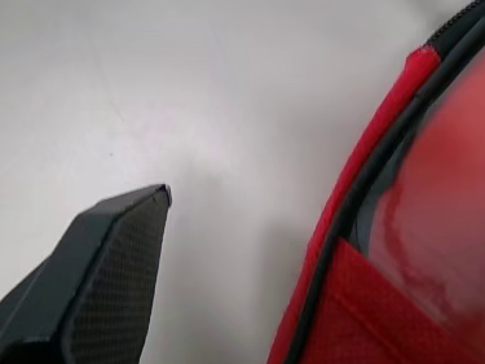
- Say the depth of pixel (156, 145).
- Depth: 14.4 centimetres.
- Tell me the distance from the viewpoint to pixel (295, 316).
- Estimated at 10.4 centimetres.
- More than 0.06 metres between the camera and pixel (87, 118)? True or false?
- True.
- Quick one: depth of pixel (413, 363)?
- Roughly 8.9 centimetres from the viewpoint.
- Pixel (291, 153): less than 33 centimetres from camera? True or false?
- True.
